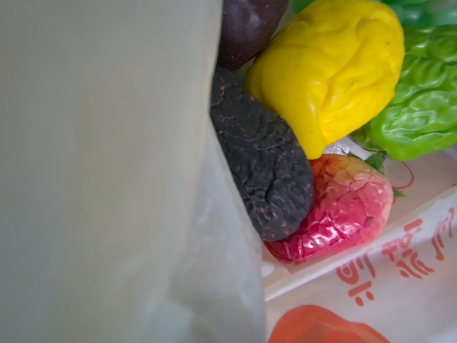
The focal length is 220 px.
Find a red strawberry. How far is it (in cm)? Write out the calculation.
Location: (343, 222)
Edge pixels: (311, 259), (364, 162)
Size in pixels = sqrt((364 - 311)**2 + (259 - 162)**2) = 111 px
Actual size ~ 5.5 cm
Distance from the camera = focal length * actual size / size in pixels = 220 * 5.5 / 111 = 10.9 cm
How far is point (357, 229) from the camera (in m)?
0.106
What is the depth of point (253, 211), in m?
0.096
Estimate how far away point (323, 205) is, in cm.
10.8
